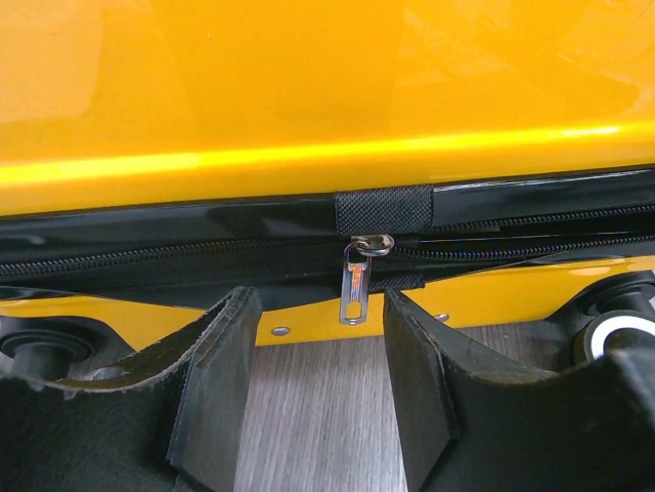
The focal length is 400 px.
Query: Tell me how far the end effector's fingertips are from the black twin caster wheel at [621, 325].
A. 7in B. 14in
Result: A
